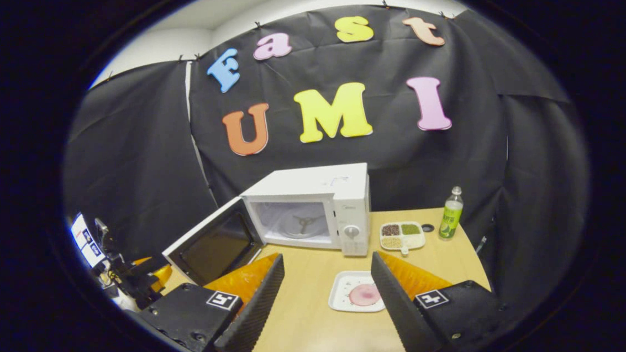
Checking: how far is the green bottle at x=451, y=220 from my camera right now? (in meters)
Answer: 0.39 meters
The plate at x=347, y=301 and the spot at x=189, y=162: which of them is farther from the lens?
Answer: the spot at x=189, y=162
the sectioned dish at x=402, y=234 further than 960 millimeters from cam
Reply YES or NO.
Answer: NO
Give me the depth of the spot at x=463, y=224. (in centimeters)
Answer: 68 centimeters
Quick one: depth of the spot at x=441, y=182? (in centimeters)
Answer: 67 centimeters
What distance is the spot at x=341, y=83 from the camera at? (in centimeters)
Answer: 70 centimeters
